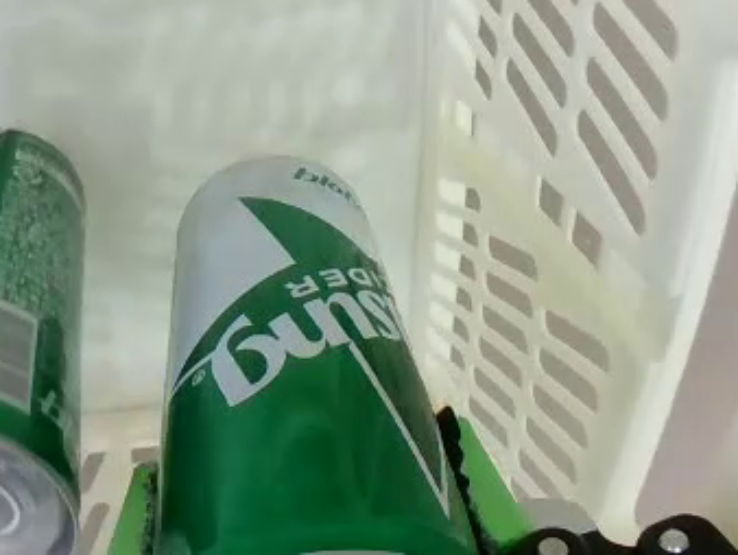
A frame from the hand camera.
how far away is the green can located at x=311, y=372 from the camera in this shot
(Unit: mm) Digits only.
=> 123
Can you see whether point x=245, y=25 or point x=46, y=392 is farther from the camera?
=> point x=245, y=25
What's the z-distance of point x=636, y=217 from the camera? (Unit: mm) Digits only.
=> 150
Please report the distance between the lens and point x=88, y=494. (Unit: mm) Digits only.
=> 261
